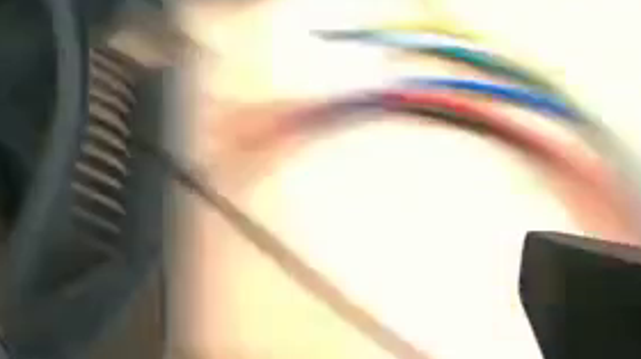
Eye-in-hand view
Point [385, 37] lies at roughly forty-four centimetres from the camera.
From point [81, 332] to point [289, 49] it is forty centimetres.
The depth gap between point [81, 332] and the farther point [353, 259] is thirty centimetres.
